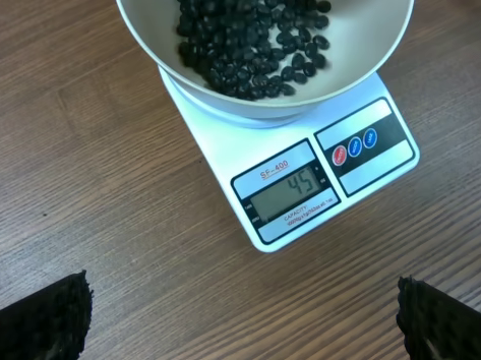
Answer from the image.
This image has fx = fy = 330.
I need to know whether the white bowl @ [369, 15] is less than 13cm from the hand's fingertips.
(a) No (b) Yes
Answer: (a) No
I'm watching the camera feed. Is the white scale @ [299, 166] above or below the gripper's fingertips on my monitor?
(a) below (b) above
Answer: (b) above
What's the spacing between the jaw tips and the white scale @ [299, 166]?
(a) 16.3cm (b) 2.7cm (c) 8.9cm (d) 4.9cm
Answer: (a) 16.3cm
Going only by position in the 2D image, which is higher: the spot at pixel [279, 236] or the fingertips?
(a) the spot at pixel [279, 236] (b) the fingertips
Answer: (a) the spot at pixel [279, 236]
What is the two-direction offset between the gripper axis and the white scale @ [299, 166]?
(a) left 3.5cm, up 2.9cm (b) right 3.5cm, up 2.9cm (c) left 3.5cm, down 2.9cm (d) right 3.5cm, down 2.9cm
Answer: (d) right 3.5cm, down 2.9cm
